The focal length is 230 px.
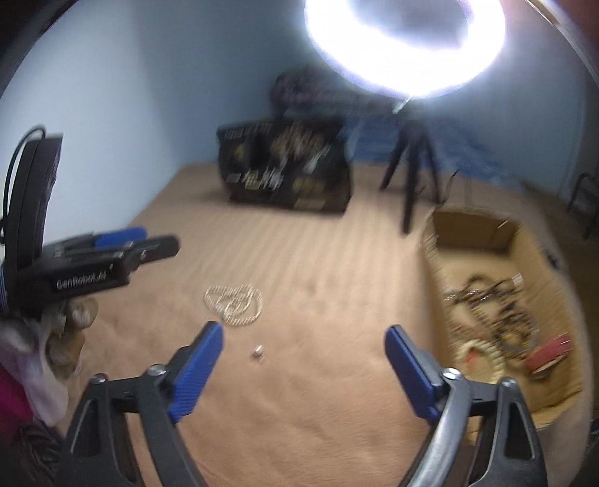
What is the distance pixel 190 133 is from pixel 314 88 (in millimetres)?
626

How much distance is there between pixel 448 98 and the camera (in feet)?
3.19

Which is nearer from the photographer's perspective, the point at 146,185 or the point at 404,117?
the point at 404,117

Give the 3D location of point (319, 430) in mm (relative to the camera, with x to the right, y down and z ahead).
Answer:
(16, 149, 161)

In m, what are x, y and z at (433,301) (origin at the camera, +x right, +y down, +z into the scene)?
(0.136, 0.042, 0.205)

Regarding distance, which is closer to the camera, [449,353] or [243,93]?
[449,353]

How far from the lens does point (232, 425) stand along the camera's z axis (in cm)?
17.0

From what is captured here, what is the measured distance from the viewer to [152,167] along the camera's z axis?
0.50 metres

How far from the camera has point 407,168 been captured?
290mm

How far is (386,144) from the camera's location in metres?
0.63

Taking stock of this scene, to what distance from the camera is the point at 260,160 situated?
36.2 centimetres

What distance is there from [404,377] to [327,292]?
0.616 feet

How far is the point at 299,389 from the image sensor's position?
0.19 meters

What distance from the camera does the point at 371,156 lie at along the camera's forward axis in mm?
553

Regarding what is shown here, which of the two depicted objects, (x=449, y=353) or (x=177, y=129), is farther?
(x=177, y=129)

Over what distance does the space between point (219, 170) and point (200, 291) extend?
0.24 m

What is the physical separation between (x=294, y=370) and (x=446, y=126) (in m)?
1.25
